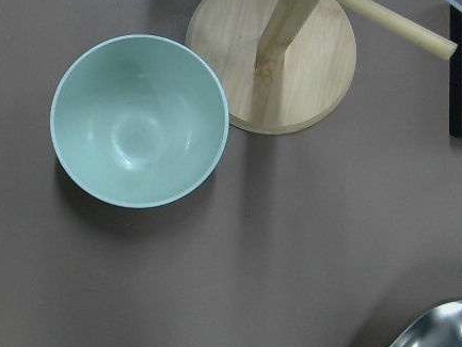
Measure the width of the green bowl at 139,111 from the image.
0.134 m
